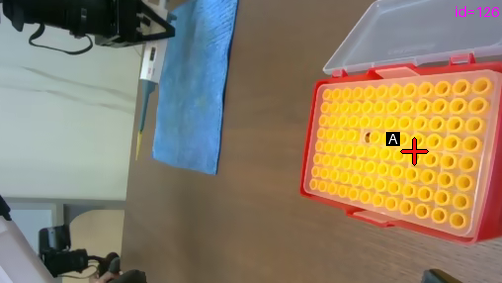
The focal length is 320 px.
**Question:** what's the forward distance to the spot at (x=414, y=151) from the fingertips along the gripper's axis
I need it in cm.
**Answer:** 8.7 cm or so.

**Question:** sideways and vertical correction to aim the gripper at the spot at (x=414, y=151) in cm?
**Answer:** 6.9 cm right and 0.2 cm up in the gripper's frame.

